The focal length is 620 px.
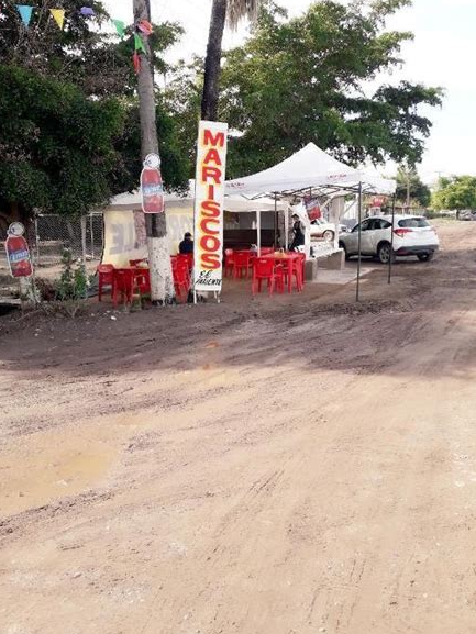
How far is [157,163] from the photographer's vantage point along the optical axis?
36.9 feet

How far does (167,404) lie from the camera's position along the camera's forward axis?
6.09 metres

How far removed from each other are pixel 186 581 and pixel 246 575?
0.32 m

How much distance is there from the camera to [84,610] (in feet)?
9.86

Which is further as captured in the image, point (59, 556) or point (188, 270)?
point (188, 270)

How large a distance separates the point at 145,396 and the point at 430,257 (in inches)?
671

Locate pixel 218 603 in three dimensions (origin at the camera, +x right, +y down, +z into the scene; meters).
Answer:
(-0.10, 1.39, 3.05)

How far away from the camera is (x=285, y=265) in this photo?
45.0ft

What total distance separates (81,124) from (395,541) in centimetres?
846

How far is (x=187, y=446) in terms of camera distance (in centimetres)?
502

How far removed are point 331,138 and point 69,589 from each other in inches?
834

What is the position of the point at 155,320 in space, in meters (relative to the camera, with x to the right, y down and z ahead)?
(-1.37, 0.05, 10.36)

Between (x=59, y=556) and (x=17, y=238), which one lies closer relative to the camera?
(x=59, y=556)

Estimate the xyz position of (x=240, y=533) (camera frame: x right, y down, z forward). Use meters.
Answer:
(0.01, 1.28, 3.69)

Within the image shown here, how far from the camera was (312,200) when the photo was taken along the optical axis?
54.1 ft

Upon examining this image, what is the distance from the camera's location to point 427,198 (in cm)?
7977

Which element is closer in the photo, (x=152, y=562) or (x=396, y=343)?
(x=152, y=562)

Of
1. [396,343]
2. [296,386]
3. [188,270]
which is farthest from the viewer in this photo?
[188,270]

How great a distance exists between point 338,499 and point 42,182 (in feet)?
25.6

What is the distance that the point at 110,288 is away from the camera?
1451 cm

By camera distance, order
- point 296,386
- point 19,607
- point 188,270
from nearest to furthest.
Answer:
point 19,607, point 296,386, point 188,270

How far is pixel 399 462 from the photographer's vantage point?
4642 mm

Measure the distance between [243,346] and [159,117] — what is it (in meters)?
6.05
